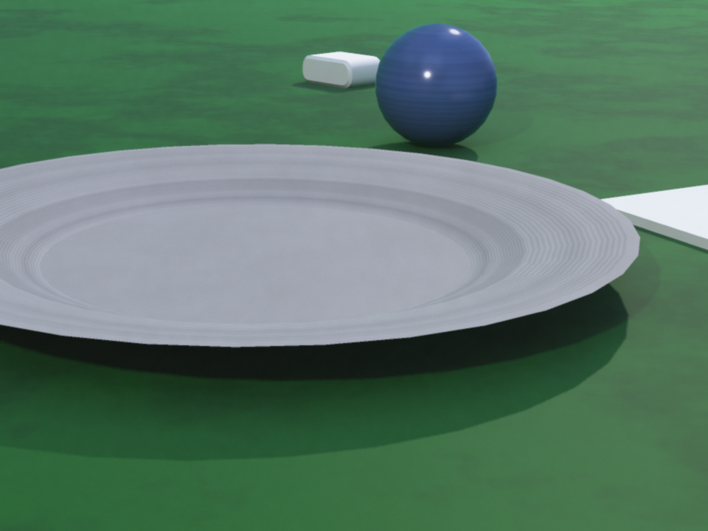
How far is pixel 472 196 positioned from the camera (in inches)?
16.31

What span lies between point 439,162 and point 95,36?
1.716 ft

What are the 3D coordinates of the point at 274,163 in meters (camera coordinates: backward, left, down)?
(-0.452, 0.028, -0.036)

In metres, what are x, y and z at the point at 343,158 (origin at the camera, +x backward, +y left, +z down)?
(-0.455, 0.004, -0.038)

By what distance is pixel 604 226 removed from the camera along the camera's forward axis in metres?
0.367

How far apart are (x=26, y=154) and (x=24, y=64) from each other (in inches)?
10.50

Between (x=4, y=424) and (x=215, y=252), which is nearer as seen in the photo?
(x=4, y=424)

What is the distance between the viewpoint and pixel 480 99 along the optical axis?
0.525m

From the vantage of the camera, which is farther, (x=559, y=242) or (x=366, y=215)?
(x=366, y=215)

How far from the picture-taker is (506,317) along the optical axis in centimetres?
28.5

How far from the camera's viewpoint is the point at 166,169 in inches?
17.39

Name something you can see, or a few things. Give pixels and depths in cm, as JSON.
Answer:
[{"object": "ball", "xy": [436, 85], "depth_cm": 51.7}, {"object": "plate", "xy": [292, 245], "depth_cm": 38.1}]

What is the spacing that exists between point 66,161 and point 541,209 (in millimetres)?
161

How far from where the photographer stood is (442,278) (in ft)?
1.154

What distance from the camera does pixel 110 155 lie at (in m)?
0.447

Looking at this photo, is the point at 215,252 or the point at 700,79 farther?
the point at 700,79

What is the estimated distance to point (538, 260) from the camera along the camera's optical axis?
1.133 ft

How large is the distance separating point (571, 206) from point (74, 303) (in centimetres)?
15.5
